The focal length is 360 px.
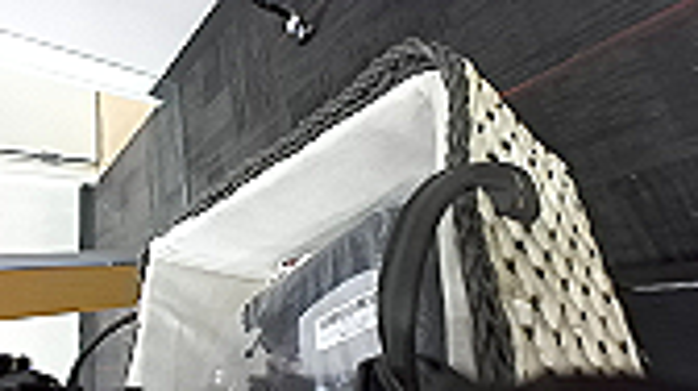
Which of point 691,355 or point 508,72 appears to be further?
point 508,72

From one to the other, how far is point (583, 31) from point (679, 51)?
0.480 ft

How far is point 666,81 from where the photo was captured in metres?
0.562

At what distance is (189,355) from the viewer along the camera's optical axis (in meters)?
0.354

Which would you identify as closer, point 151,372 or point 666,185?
point 151,372

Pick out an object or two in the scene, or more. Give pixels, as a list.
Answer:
- cream-white woven basket (542, 272)
- dark plastic-wrapped package (334, 314)

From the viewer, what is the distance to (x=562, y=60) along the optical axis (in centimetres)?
66.8

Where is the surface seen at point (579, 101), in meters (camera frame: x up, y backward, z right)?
(0.173, -0.644, 0.429)

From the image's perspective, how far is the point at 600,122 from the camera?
619 mm

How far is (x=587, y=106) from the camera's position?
634 millimetres

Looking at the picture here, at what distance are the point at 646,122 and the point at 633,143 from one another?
36mm

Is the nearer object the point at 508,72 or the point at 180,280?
the point at 180,280

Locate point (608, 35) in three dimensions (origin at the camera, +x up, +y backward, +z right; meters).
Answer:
(0.281, -0.619, 0.463)

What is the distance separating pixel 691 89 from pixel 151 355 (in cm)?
79.7

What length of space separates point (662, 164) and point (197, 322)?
27.41 inches

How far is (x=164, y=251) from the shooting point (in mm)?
379

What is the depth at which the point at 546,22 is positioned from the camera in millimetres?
692

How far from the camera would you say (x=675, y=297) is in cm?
51.9
